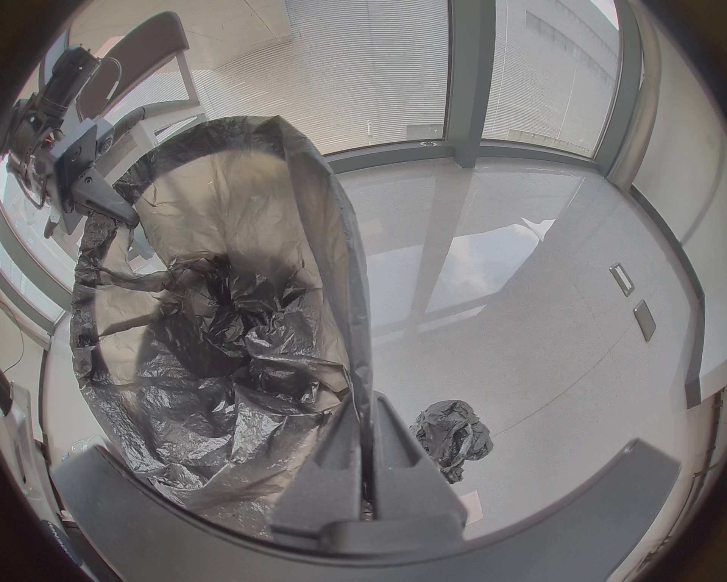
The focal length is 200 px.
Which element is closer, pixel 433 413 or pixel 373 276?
pixel 433 413

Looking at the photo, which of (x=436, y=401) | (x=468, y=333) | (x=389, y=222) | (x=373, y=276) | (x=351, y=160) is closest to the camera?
(x=436, y=401)

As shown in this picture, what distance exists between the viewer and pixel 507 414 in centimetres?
25.7

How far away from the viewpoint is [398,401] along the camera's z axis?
301 millimetres

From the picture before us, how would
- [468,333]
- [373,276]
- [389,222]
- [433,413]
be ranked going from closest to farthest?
[433,413], [468,333], [373,276], [389,222]

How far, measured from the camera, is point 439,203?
55.2cm

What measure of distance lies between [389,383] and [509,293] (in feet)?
1.076

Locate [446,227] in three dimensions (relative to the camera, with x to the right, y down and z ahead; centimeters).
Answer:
(22.7, -17.4, 49.5)

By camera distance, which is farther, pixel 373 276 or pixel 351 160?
pixel 351 160

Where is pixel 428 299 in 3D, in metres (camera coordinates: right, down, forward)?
(0.134, 0.016, 0.393)

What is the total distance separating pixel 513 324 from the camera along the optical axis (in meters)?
0.338

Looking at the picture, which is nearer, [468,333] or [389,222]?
[468,333]

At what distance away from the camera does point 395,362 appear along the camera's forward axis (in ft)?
1.101

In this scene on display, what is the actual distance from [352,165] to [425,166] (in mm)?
293

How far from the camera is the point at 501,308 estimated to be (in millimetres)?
361

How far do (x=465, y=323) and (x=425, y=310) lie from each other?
0.274 ft

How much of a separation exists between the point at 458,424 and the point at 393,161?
837 millimetres

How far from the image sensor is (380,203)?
1.879ft

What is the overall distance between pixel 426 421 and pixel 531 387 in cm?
26.1

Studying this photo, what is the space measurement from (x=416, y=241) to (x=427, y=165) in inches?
17.97

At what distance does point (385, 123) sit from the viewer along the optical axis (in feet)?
2.057

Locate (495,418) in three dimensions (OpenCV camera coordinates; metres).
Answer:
(0.229, 0.219, 0.259)

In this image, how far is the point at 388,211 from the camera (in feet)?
1.806
